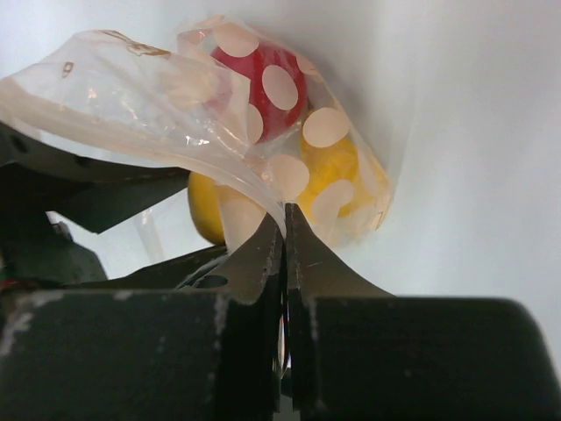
Query: Say the depth of pixel (408,65). Give it in inches.
Result: 11.0 inches
Query: Pixel (458,151) is how far from the camera? Give it in inches.
Result: 10.6 inches
Query: I'm wondering how far pixel (164,19) is from pixel (491,225). Give it in inches.
Result: 14.1 inches
Query: Check which of pixel (366,109) and pixel (164,19) is farther from the camera.
Result: pixel (164,19)
Query: Guess how far pixel (491,225) is from the lens. Give it in inches.
Result: 10.5 inches
Query: Estimate the real-world distance between pixel (458,151) and pixel (408,65). Give it in inches.
Result: 3.2 inches
Query: Pixel (290,21) — depth? Give it in inches.
Result: 12.1 inches
